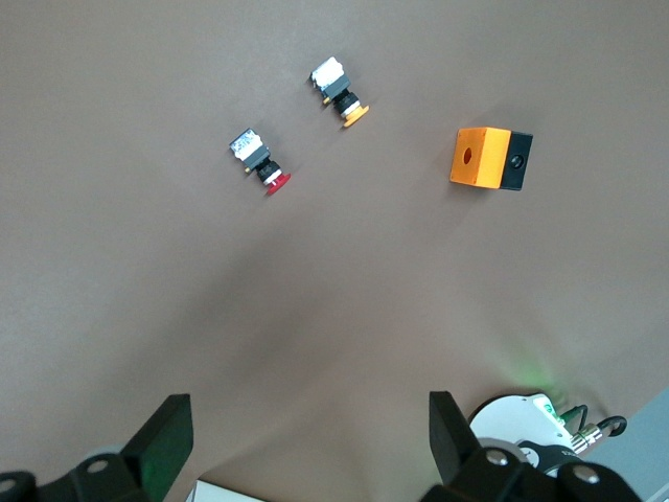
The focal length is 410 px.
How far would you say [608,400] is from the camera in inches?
29.04

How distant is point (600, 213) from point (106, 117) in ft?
2.331

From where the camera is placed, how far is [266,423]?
2.027 feet

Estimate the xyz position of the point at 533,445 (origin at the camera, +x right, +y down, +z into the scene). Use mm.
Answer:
(295, 289, 602)

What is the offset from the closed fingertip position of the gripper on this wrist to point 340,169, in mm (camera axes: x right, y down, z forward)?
(15, -170, 374)

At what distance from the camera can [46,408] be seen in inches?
21.61

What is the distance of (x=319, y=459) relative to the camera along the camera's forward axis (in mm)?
654

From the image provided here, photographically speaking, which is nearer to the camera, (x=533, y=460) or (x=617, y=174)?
(x=533, y=460)

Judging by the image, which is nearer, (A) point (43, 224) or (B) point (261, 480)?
(A) point (43, 224)

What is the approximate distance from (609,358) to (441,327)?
338mm

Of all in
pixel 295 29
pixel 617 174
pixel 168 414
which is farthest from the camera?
pixel 617 174

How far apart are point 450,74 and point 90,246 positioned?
1.684 feet

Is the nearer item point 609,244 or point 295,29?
point 295,29

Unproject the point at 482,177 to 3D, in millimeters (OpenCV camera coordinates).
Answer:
(180, -93, 499)

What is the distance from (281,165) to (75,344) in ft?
1.191

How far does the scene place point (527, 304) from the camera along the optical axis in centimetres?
65.0

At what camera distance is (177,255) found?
528 mm

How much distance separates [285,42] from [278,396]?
1.604 feet

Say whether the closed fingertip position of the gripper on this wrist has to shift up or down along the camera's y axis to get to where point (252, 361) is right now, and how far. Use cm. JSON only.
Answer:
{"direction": "down", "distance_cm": 9.8}

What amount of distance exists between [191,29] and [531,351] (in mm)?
686

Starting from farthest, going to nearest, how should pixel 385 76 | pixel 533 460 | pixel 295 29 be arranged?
pixel 533 460, pixel 385 76, pixel 295 29

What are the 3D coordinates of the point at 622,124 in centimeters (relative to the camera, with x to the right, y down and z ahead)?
(42.5, -19.0, 59.6)

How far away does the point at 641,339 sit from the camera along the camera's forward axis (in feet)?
2.339

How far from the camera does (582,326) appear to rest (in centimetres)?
68.2

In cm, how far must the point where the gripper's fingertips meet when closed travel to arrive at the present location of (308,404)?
49.3

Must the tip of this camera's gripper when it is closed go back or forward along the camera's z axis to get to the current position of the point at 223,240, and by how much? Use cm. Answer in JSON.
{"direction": "forward", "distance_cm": 37.0}

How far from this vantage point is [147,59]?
463mm
